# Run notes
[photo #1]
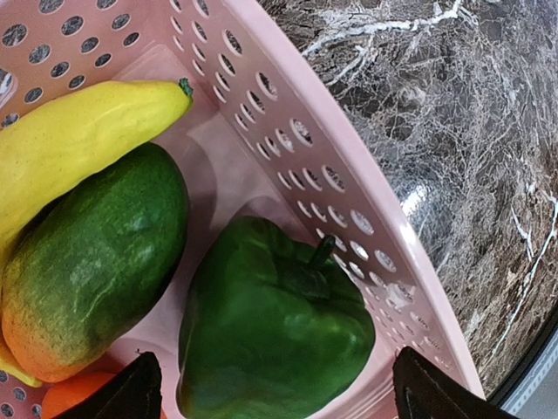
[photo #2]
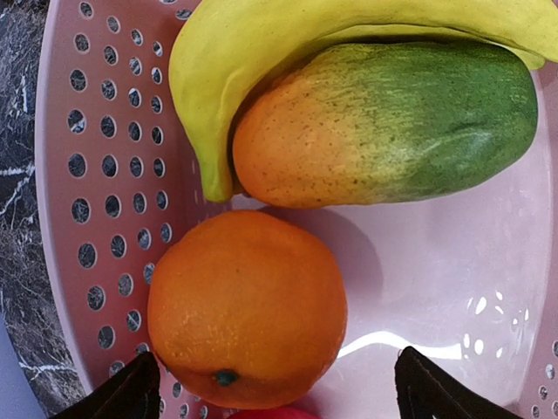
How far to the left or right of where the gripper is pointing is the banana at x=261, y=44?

It's 0.005 m left.

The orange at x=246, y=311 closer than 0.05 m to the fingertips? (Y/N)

Y

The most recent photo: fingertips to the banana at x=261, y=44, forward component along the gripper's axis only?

0.025 m along the approach axis.

